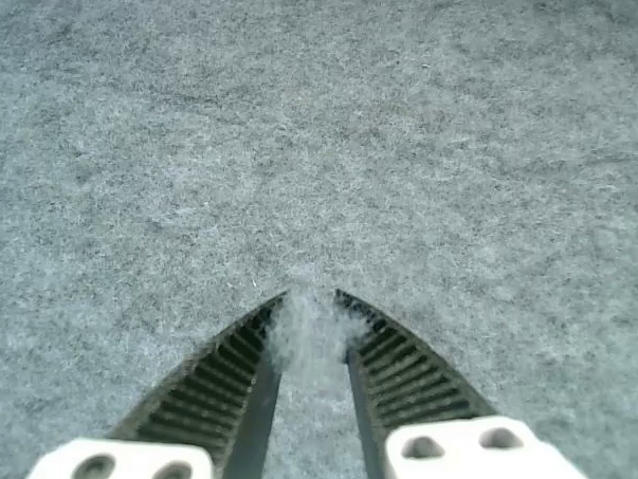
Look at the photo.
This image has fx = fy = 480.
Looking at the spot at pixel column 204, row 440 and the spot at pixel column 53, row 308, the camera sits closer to the spot at pixel column 204, row 440.
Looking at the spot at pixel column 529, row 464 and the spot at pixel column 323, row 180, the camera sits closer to the spot at pixel column 529, row 464.
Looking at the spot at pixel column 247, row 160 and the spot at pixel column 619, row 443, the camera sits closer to the spot at pixel column 619, row 443.
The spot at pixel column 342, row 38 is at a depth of 21.8cm.
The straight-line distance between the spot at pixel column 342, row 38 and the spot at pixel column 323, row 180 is 7.4cm.
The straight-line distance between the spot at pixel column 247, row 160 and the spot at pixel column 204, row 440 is 13.4cm.
